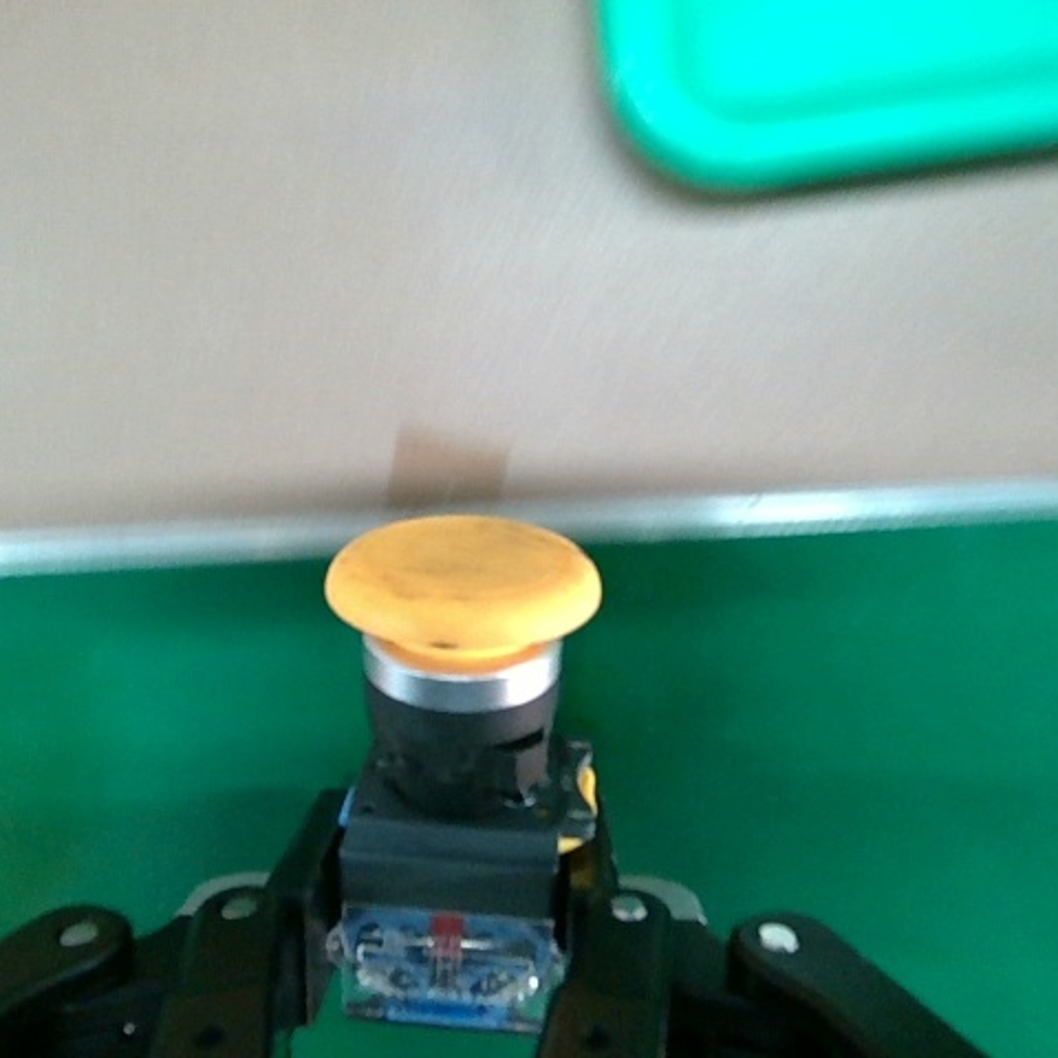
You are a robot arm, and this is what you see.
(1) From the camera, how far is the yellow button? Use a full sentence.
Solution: The camera is separated from the yellow button by 12.4 cm.
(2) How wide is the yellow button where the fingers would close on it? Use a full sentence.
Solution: The estimated width of the yellow button is 4.1 cm.
